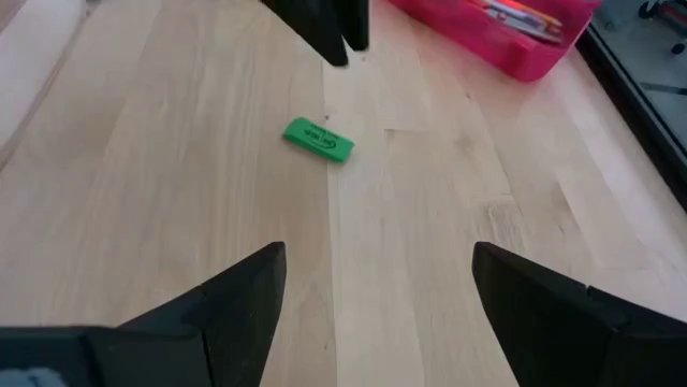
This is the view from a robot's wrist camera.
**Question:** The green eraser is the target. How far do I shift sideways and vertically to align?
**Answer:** Slide 4.0 cm left and 1.0 cm up.

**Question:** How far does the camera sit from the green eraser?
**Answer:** I'd say 24.5 cm.

